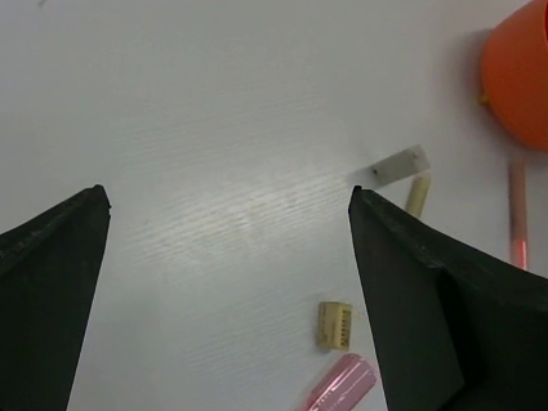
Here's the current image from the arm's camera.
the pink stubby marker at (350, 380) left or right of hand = right
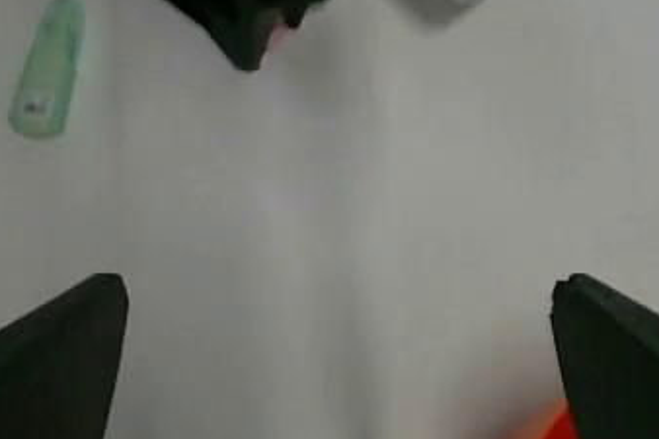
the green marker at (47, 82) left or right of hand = left
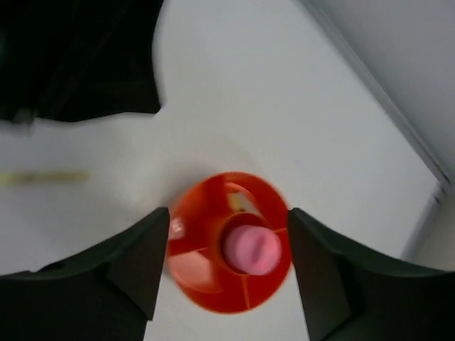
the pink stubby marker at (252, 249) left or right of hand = right
